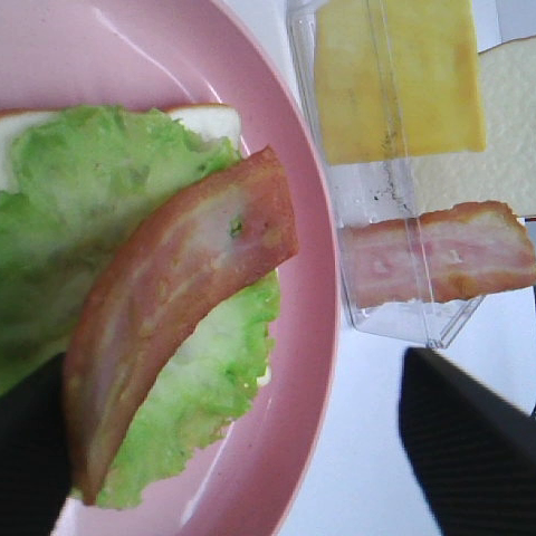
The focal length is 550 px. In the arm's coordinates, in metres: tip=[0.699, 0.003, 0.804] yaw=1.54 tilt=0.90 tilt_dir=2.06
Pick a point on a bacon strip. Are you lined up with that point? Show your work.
Bacon strip: at (223, 231)
Going straight down, the gripper lands at: (166, 372)
Gap right in the picture ≈ 0.026 m
Gap up in the picture ≈ 0.036 m
Picture right, in the arm's axes = (cos(yaw), sin(yaw)) = (cos(1.54), sin(1.54)) = (0.031, 1.000)
Picture up, in the arm's axes = (-sin(yaw), cos(yaw)) = (-1.000, 0.031)
Move = gap right × picture right + gap up × picture up = 0.026 × (0.031, 1.000) + 0.036 × (-1.000, 0.031) = (-0.035, 0.027) m
New position = tip + move = (0.699, 0.003) + (-0.035, 0.027) = (0.664, 0.030) m
Distance to move = √((-0.035)² + 0.027²) = 0.044 m
Lined up (within 0.02 m)? 0.044 ≥ 0.02, so no
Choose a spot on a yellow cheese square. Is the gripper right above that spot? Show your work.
Yellow cheese square: at (402, 99)
Going straight down, the gripper lands at: (166, 372)
Gap right in the picture ≈ 0.140 m
Gap up in the picture ≈ 0.101 m
Picture right, in the arm's axes = (cos(yaw), sin(yaw)) = (cos(1.54), sin(1.54)) = (0.031, 1.000)
Picture up, in the arm's axes = (-sin(yaw), cos(yaw)) = (-1.000, 0.031)
Move = gap right × picture right + gap up × picture up = 0.140 × (0.031, 1.000) + 0.101 × (-1.000, 0.031) = (-0.097, 0.143) m
New position = tip + move = (0.699, 0.003) + (-0.097, 0.143) = (0.602, 0.146) m
Distance to move = √((-0.097)² + 0.143²) = 0.173 m
Lined up (within 0.02 m)? 0.173 ≥ 0.02, so no
